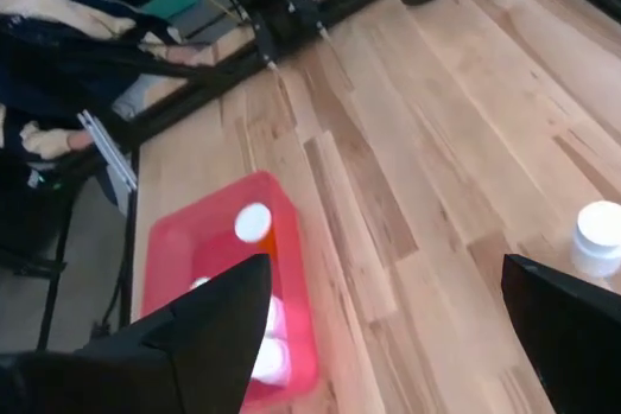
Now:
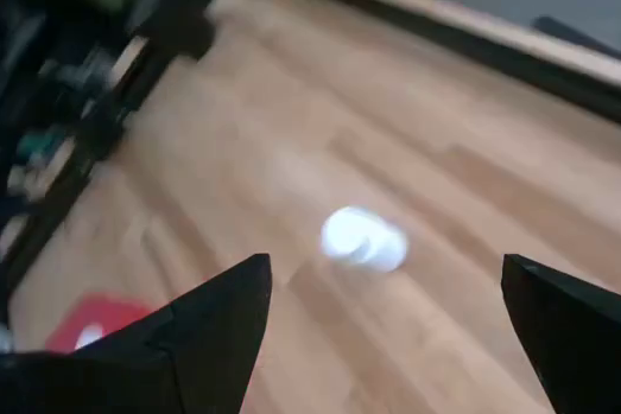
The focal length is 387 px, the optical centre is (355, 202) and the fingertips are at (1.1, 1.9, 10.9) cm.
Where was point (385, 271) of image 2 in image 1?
[596, 274]
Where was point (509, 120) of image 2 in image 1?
out of view
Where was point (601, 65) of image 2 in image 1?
out of view
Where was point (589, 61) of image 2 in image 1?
out of view
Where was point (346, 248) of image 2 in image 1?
[601, 242]
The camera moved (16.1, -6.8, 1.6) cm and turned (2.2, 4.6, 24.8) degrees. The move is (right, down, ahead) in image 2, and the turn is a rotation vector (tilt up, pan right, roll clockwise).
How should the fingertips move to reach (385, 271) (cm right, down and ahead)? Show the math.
Match in image 1: (596, 274)
Lens distortion: small
Without the rotation = (596, 274) rotated by (-2.2, -4.6, -24.8) degrees = (567, 188)
Disparity in x = 567 − 385 = 182 px
Pixels from centre = 567 − 355 = 212 px
Depth = (focal length × move right − pixels from centre × move ahead) ÷ disparity = (387 × 16.1 − 212 × 1.6) ÷ 182 = (6230.7 − 339.2) ÷ 182 = 5891.5 ÷ 182 = 32.4 cm
Right of the camera = (x − centre x) × depth ÷ focal length = (385 − 355) × 32.4 ÷ 387 = 2.5 cm
Down from the camera = (y − centre y) × depth ÷ focal length = (271 − 202) × 32.4 ÷ 387 = 5.8 cm
Offset = (right, down, depth) − fingertips = (2.5, 5.8, 32.4) − (1.1, 1.9, 10.9) = (1.4, 3.9, 21.5) cm
Would closing now pinch that exact spot? no
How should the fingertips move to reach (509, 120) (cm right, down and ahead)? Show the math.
Match in image 1: out of view, so can't triangulate
Depth ≈ 31.3 cm
Right of the camera ≈ 12.6 cm
Down from the camera ≈ -6.7 cm
Offset = (right, down, depth) − fingertips = (12.6, -6.7, 31.3) − (1.1, 1.9, 10.9) = (11.5, -8.6, 20.4) cm
Would closing now pinch that exact spot? no
